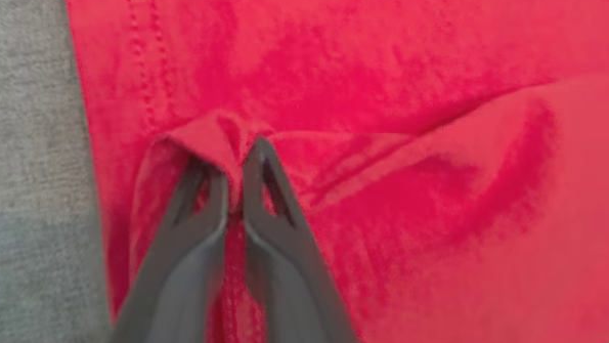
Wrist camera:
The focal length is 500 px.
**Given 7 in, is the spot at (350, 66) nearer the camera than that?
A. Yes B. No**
A

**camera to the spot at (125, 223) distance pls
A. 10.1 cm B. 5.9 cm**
A

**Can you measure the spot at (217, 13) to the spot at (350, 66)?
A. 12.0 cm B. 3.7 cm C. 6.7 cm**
B

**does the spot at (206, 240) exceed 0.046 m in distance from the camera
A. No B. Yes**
B

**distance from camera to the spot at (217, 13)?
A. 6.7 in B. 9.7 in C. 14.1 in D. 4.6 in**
D

